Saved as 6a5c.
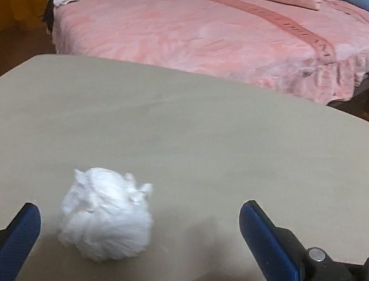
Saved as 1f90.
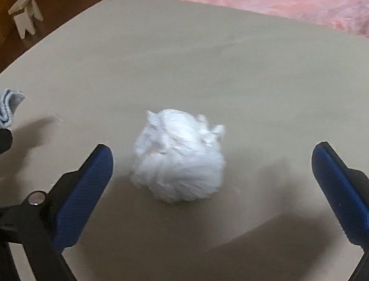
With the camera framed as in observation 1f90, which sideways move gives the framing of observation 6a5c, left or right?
right
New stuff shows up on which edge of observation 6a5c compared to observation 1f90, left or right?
right
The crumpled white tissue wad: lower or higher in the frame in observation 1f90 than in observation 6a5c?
higher
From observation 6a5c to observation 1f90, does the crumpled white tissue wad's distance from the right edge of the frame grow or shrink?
shrink
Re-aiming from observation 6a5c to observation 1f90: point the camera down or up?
down
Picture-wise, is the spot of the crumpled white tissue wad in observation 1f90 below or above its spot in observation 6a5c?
above
